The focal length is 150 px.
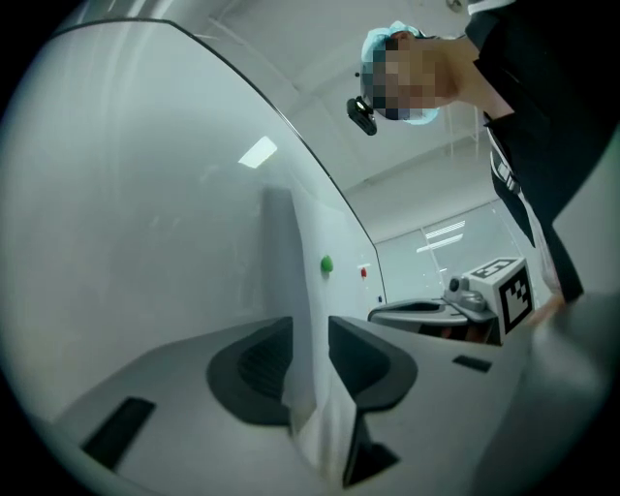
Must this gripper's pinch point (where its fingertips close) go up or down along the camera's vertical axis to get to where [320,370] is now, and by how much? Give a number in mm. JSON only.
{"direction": "down", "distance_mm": 97}

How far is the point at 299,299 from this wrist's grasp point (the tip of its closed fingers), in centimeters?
5.3

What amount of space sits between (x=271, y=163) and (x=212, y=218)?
0.135 metres

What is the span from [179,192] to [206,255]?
2.03 inches

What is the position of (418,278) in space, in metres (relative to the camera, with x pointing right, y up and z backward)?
(1.343, -0.388, -1.553)

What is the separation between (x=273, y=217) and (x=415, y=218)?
7.296 ft

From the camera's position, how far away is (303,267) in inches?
7.21

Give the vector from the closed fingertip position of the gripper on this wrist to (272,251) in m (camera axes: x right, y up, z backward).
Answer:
(-0.047, 0.049, -0.037)

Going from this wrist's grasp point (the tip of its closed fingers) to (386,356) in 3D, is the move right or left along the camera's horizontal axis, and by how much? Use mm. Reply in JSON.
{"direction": "right", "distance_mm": 23}

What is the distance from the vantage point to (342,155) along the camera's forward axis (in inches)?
73.56

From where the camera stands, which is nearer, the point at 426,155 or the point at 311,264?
the point at 311,264

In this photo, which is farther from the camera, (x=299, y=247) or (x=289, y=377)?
(x=299, y=247)

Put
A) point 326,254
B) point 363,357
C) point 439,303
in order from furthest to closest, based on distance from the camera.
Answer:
point 326,254, point 439,303, point 363,357

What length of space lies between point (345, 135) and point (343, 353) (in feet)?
7.290

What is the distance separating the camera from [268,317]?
119 mm

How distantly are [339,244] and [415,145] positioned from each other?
94.02 inches

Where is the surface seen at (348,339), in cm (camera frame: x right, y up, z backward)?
(2.2, -5.3, -7.5)

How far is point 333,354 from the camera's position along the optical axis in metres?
0.089

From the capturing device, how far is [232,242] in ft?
0.364

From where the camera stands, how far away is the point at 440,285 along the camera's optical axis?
1.362 m

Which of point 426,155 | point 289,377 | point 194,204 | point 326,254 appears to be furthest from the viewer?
point 426,155

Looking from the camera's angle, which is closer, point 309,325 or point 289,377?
point 289,377

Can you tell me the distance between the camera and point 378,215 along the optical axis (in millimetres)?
2166

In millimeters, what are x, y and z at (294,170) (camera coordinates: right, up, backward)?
(-28, 137, -243)

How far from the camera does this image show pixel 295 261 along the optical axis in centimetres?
17.4

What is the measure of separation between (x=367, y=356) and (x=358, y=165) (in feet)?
7.981

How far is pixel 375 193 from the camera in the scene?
7.413ft
